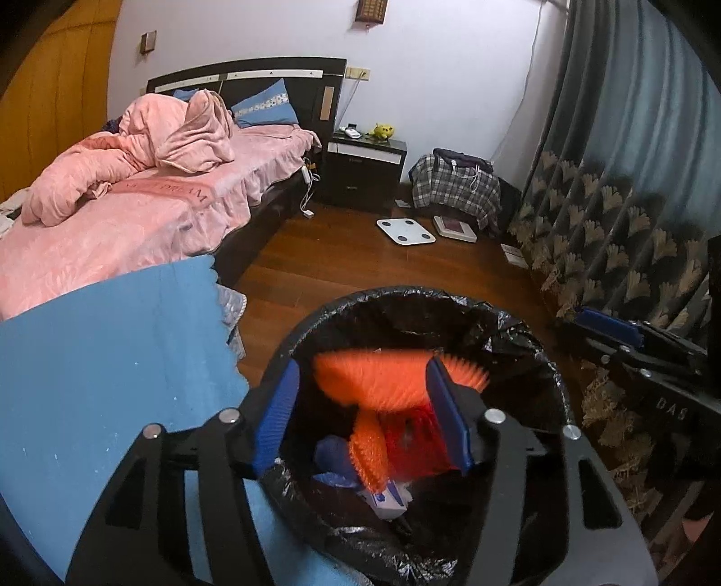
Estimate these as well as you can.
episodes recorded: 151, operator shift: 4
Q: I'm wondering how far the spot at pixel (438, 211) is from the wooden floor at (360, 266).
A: About 86.0 cm.
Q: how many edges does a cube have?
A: 12 edges
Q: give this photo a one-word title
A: cleanup
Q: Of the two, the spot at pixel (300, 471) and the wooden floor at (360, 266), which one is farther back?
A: The wooden floor at (360, 266).
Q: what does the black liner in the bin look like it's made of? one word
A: plastic
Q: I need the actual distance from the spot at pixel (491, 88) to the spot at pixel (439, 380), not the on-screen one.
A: About 218.7 cm.
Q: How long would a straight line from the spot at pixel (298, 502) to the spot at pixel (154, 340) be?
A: About 24.0 cm.
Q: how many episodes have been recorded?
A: 151 episodes
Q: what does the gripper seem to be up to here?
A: dropping something orange into a bin
